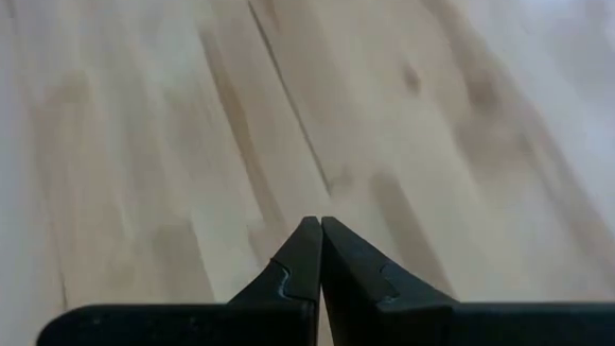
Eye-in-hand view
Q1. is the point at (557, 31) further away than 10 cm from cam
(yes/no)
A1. yes

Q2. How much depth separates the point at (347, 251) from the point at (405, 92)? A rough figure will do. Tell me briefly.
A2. About 15 cm further away.

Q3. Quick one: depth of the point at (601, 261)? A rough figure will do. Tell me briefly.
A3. 20 cm from the camera.

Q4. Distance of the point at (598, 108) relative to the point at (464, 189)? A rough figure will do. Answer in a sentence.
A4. They're about 10 cm apart.

